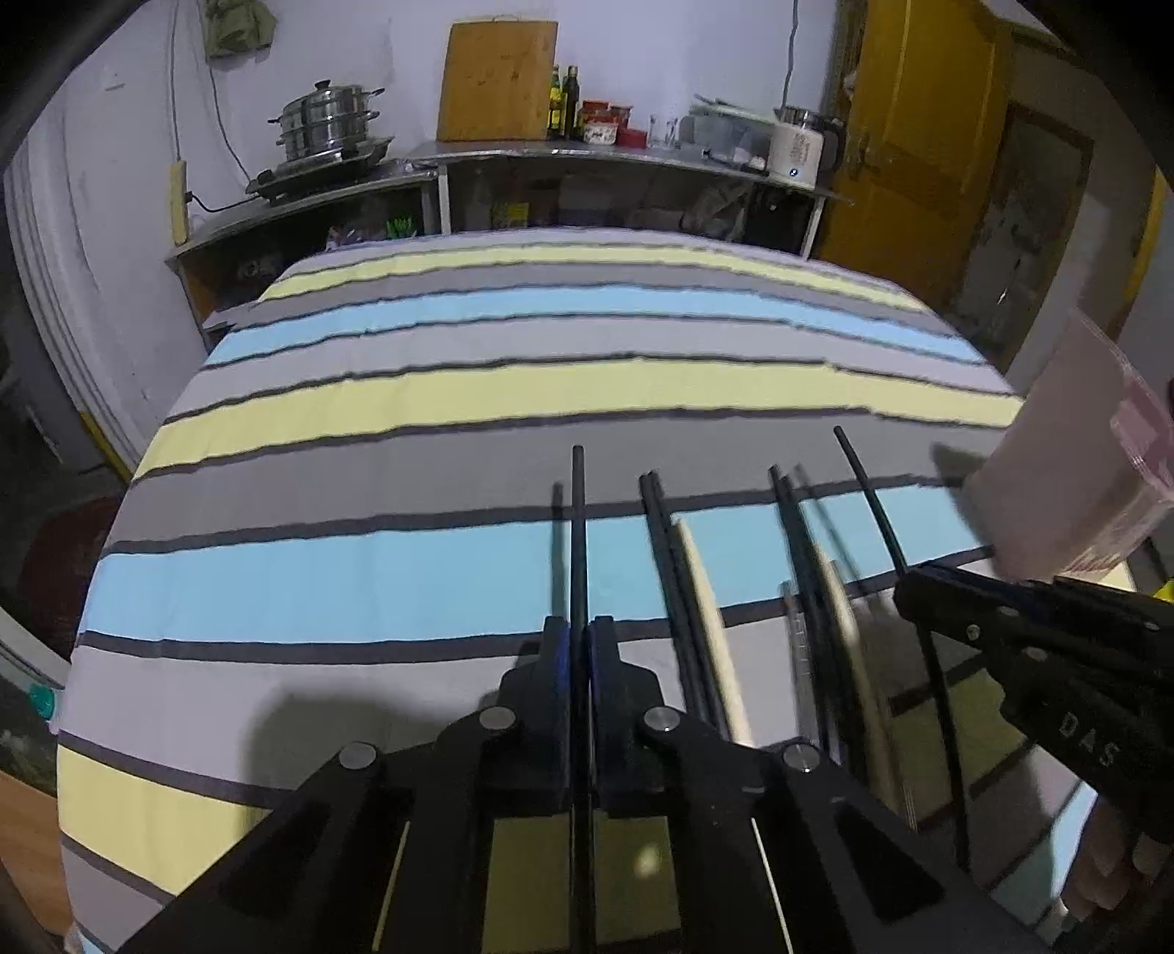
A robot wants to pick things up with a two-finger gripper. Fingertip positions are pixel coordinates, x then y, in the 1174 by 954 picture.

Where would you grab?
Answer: [[834, 481], [889, 503]]

